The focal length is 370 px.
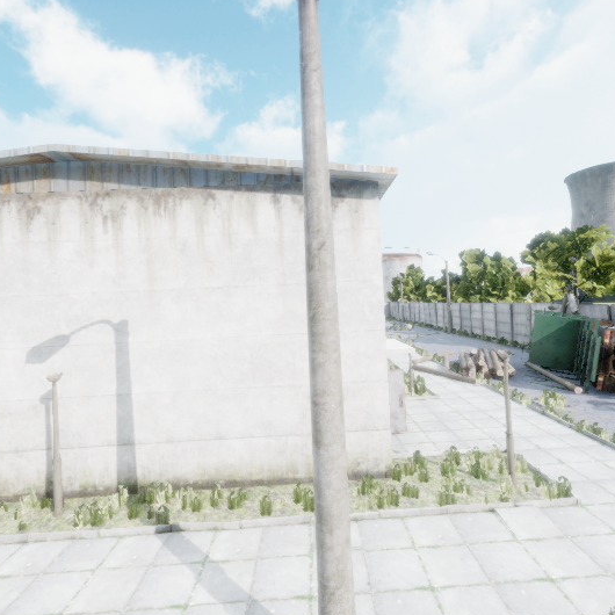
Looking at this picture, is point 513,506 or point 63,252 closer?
point 513,506

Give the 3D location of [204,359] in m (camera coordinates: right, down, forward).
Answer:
(-2.70, 1.34, 10.00)

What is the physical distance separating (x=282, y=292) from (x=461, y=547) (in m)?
6.73

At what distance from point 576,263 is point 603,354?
15.4 meters

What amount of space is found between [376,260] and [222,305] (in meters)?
4.30

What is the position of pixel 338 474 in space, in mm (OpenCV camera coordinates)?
(363, 1917, 4370)

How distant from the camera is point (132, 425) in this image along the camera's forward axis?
396 inches

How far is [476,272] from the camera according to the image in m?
44.9

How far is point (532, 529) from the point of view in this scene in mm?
7463

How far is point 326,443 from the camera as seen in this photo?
4353 millimetres

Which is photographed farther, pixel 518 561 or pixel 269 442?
pixel 269 442

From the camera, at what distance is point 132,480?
1007cm

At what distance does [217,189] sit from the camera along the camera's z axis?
9911 millimetres

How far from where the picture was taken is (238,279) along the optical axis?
32.7 ft

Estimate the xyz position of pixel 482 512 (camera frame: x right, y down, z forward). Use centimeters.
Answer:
(385, 448, 820)

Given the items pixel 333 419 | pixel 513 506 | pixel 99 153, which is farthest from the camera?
pixel 99 153

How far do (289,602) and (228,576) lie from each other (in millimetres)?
1321

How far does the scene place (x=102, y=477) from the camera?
10077mm

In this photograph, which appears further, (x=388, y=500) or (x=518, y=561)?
(x=388, y=500)

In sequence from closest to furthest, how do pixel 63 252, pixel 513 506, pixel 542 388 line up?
pixel 513 506 → pixel 63 252 → pixel 542 388

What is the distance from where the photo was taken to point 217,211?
9927mm

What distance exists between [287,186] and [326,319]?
21.5 ft

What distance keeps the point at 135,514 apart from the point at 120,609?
280cm
